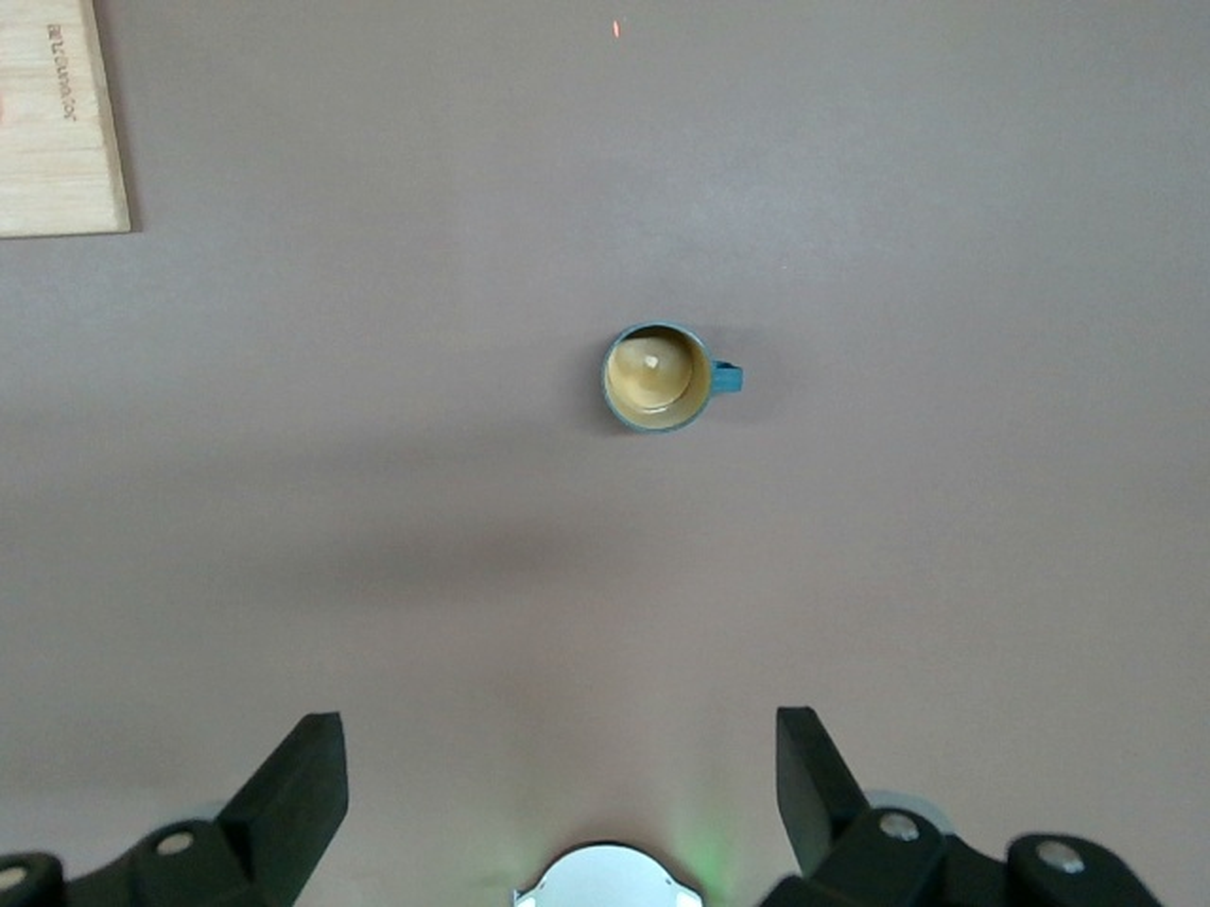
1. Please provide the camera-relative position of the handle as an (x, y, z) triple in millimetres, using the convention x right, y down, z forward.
(97, -65, 595)
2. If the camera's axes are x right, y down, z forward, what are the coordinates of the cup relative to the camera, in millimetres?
(45, -67, 618)
